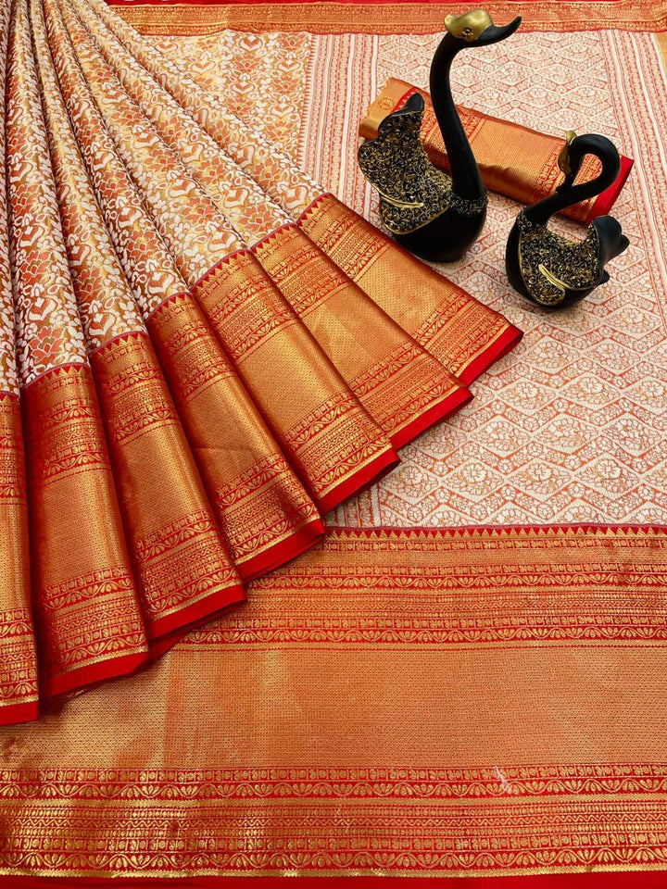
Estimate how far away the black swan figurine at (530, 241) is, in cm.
124.0
